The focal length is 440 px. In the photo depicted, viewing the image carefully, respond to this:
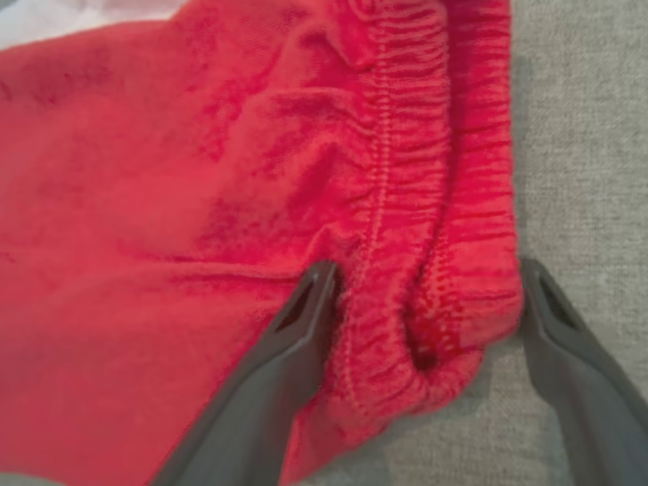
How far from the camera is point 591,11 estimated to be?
9.5 centimetres

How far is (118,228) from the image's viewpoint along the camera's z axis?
13.8 centimetres

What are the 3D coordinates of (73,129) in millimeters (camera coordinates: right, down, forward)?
(-76, -35, 148)

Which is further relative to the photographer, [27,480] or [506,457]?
[27,480]

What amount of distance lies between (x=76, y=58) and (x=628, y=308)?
0.553ft

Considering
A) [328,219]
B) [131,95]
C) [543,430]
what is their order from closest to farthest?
[543,430] → [328,219] → [131,95]

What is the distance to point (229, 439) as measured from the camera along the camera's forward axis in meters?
0.067

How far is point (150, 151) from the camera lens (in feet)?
0.451

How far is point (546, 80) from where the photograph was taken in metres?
0.095

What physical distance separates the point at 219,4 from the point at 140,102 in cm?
3.7

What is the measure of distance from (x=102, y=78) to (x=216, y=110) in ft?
0.139

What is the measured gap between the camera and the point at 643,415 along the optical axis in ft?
0.187

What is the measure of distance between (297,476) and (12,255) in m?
0.119

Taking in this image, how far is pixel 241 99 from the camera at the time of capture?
12.6cm

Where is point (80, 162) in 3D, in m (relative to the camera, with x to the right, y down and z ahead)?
(-0.073, -0.025, 0.146)

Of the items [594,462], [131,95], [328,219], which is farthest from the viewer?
[131,95]

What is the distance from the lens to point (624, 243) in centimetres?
8.0

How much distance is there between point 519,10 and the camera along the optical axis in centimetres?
10.4

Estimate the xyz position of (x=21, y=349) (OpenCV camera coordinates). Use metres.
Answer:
(-0.085, 0.030, 0.141)

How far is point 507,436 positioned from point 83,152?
141 millimetres

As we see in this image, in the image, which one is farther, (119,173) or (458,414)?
(119,173)

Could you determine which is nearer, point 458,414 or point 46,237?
point 458,414

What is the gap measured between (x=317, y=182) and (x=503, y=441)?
0.072m
